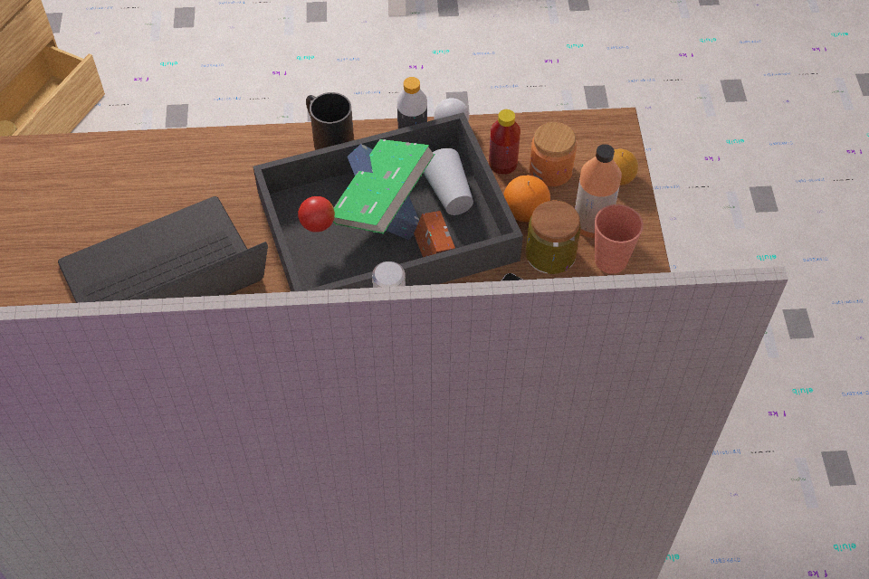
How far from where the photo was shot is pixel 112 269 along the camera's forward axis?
208.4cm

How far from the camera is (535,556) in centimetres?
225.1

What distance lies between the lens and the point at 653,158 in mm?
3200

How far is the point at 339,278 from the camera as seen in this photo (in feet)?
6.843

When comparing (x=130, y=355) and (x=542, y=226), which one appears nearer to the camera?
(x=130, y=355)

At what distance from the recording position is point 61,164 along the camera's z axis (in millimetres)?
2232

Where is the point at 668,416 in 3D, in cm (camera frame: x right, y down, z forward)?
(35.4, 19.2, 181.0)

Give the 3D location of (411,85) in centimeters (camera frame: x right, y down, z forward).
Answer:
(-4.1, -36.7, 214.9)

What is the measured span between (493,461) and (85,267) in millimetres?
791

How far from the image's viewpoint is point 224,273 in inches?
76.13

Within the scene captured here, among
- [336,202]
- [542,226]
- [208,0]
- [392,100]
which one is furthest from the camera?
[208,0]

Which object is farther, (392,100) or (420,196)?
(392,100)

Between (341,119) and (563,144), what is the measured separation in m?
0.402

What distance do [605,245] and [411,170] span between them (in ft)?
1.162

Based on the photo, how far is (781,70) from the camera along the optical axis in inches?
133.29

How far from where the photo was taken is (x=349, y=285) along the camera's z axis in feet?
6.547

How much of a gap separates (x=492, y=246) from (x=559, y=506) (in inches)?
18.22

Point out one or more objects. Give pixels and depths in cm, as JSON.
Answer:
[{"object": "laptop", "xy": [167, 259], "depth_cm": 209.6}, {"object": "cup", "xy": [449, 181], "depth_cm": 212.4}]
